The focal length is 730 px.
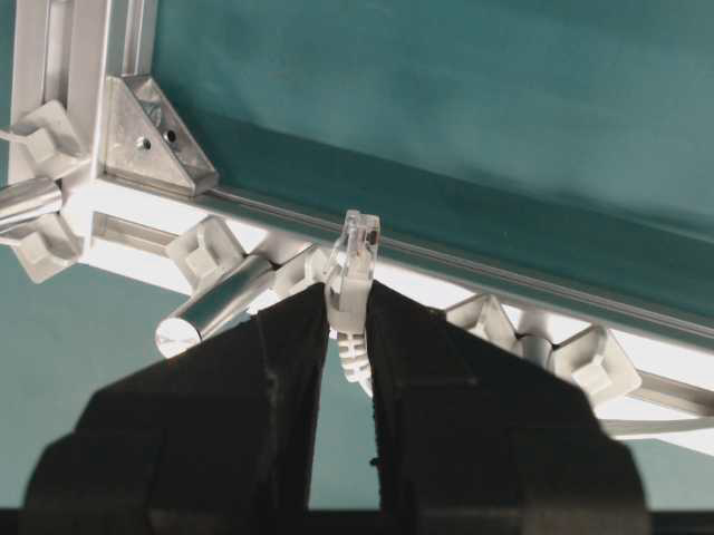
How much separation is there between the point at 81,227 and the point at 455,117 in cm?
12.0

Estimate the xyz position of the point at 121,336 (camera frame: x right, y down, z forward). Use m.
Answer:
(-0.087, 0.022, 0.272)

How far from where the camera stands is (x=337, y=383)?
0.832 feet

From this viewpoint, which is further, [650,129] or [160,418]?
[650,129]

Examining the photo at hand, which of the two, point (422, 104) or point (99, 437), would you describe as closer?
point (99, 437)

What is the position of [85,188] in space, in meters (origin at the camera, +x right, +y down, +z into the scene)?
(-0.081, -0.027, 0.221)

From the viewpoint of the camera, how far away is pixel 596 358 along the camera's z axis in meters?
0.191

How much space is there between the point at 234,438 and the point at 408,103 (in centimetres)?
16.2

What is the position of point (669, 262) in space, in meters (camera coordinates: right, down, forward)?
(0.093, -0.004, 0.213)

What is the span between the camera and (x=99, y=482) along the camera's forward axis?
6.9 centimetres

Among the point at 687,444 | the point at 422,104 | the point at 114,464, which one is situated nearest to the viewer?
the point at 114,464

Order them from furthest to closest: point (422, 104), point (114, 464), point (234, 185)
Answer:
point (234, 185), point (422, 104), point (114, 464)

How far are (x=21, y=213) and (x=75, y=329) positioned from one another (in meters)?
0.082

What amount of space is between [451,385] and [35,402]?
0.814 ft

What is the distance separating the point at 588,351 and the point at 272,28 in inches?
5.28

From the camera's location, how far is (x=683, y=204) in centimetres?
20.8

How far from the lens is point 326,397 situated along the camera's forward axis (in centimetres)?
25.6

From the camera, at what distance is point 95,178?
0.220 meters

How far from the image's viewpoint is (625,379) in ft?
0.631

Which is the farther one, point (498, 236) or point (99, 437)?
point (498, 236)

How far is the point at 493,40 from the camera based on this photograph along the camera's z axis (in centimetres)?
20.9

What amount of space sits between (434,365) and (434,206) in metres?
0.135

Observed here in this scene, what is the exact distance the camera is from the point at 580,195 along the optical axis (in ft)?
0.704
